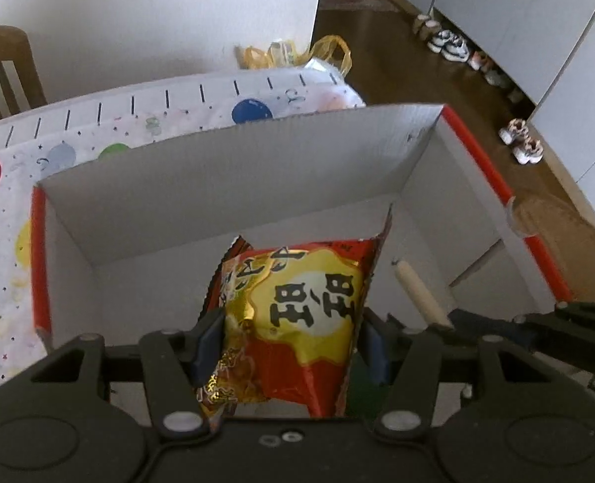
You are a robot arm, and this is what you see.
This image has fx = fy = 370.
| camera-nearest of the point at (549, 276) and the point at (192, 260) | The point at (549, 276). |
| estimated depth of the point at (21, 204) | 27.0 cm. |
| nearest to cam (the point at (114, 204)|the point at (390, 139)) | The point at (114, 204). |
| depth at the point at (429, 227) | 29.5 cm. |
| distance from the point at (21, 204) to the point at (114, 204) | 15.4 cm. |
